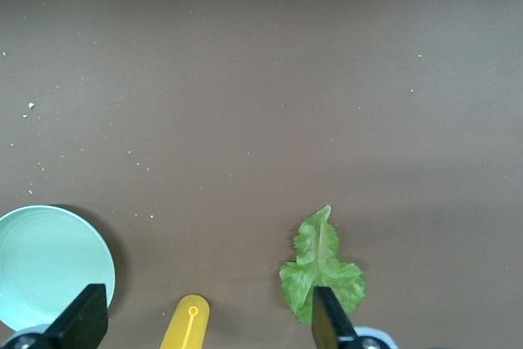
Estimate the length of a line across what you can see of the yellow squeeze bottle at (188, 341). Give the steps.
True size ~ 4.6 cm
Edges: (164, 336), (202, 344)
Apparent size = sqrt((202 - 164)**2 + (344 - 336)**2) = 39 px
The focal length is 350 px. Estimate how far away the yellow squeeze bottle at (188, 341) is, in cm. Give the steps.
Depth = focal length * true size / apparent size = 350 * 4.6 / 39 = 41.3 cm
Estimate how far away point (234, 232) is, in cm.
49.7
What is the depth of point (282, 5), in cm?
45.9
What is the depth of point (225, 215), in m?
0.494
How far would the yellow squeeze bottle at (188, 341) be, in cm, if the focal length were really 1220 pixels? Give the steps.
Depth = focal length * true size / apparent size = 1220 * 4.6 / 39 = 143.9 cm
